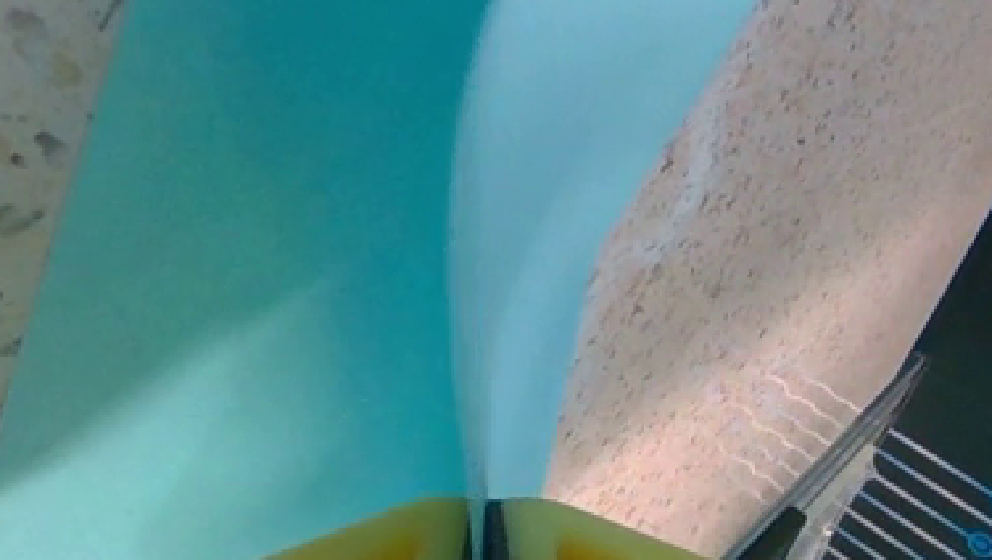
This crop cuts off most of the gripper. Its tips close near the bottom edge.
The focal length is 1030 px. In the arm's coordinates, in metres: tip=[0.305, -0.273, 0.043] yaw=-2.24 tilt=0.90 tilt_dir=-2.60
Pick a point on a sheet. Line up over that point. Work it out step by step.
Sheet: pixel (341, 64)
Going straight down, the gripper lands at: (255, 354)
Offset right in the image ≈ 0.016 m
Offset up in the image ≈ 0.029 m
Image right, in the arm's axes = (cos(yaw), sin(yaw)) = (cos(-2.24), sin(-2.24)) = (-0.620, -0.784)
Image up, in the arm's axes = (-sin(yaw), cos(yaw)) = (0.784, -0.620)
Move = offset right × image right + offset up × image up = 0.016 × (-0.620, -0.784) + 0.029 × (0.784, -0.620) = (0.013, -0.031) m
Target = tip + move = (0.305, -0.273) + (0.013, -0.031) = (0.318, -0.304) m
Distance to move = √(0.013² + (-0.031)²) = 0.034 m
Lined up before moving (within 0.02 m)? 0.034 ≥ 0.02, so no
